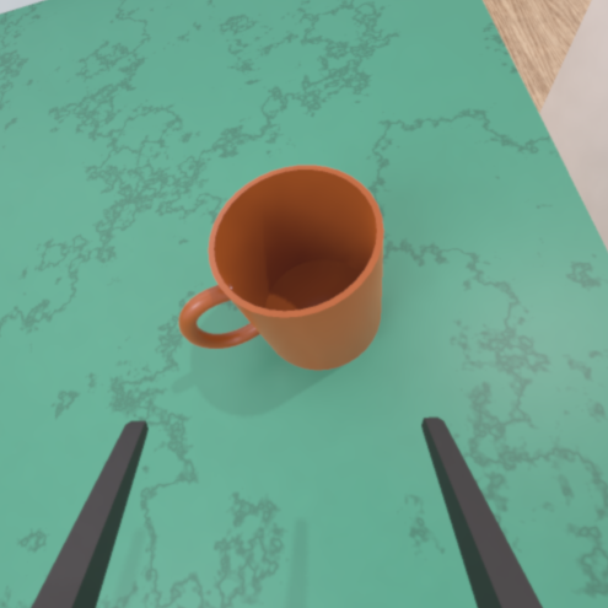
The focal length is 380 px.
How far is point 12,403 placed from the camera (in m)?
0.28

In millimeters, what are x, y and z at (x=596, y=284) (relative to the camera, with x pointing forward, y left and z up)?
(246, -185, 13)

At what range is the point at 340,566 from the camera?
211mm

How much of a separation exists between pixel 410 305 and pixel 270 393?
4.44 inches

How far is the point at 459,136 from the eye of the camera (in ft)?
1.02

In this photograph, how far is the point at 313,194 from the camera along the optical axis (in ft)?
0.70

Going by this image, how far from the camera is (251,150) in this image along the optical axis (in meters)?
0.35

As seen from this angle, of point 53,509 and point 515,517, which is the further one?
point 53,509

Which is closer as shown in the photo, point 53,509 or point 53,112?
point 53,509

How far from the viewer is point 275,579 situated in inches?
8.41

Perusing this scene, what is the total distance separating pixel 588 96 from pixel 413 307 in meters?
0.72

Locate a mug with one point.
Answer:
(295, 267)

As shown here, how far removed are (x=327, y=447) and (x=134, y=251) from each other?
0.750 ft

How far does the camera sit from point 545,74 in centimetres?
136.7

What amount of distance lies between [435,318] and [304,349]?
10.0 cm

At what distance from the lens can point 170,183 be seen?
1.140 ft

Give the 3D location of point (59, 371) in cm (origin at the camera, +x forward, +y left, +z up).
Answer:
(28.9, 19.1, -5.3)

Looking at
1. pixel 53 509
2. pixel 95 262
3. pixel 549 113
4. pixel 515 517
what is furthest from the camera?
pixel 549 113
